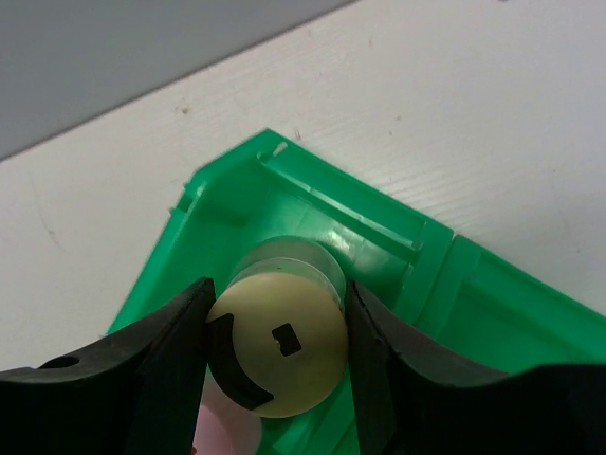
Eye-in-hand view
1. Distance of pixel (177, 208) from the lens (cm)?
Approximately 19.8 cm.
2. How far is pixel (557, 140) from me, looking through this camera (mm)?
I'd say 243 mm.
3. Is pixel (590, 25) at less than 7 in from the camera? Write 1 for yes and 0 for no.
0
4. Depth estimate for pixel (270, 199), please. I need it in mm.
The camera is 267 mm from pixel (270, 199).
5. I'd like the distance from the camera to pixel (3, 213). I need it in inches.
Depth: 12.1 in.
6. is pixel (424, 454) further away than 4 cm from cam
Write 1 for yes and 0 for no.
1
